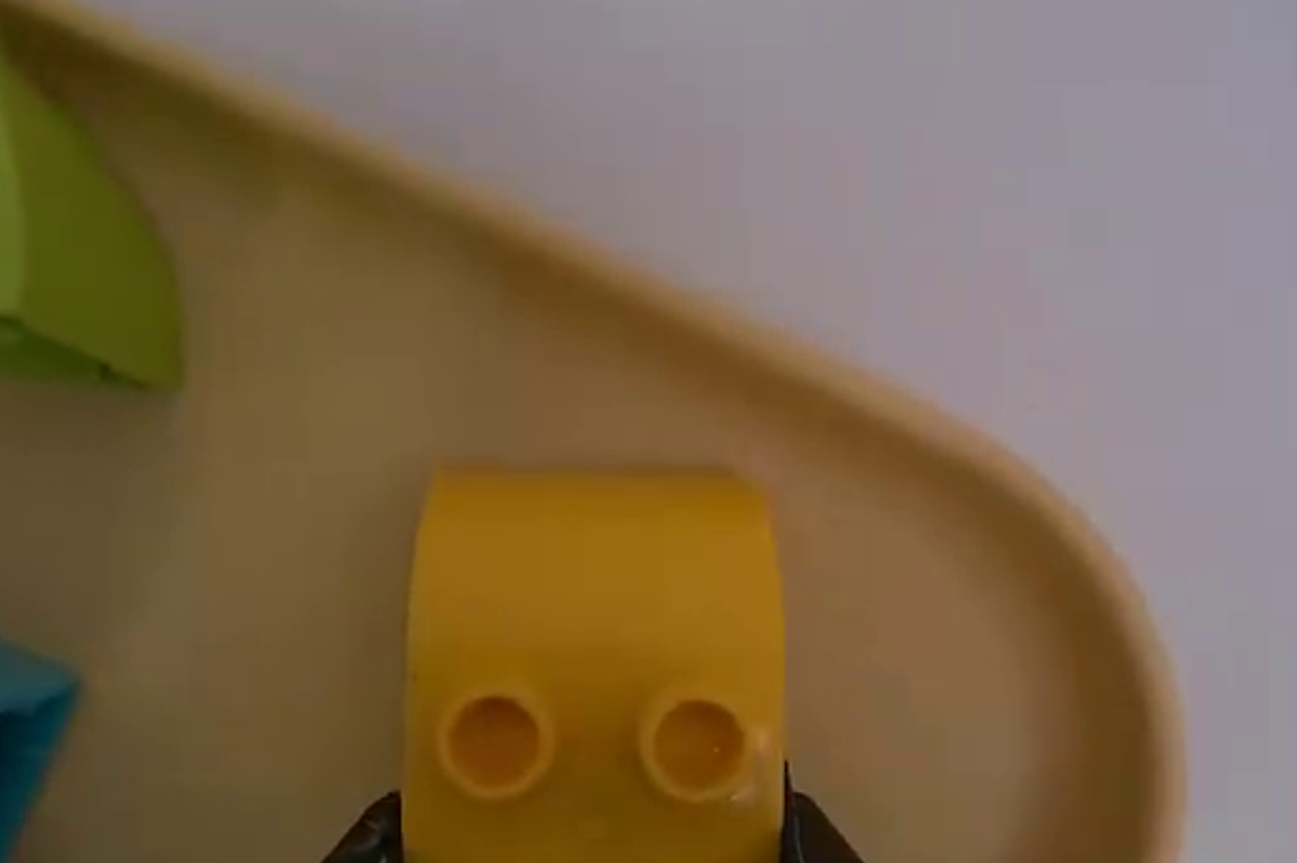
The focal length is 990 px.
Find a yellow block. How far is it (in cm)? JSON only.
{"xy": [596, 616], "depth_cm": 8.3}
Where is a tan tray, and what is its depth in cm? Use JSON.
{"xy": [203, 541], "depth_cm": 10.3}
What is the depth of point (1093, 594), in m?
0.097
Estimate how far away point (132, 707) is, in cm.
10.2
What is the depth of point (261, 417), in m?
0.104
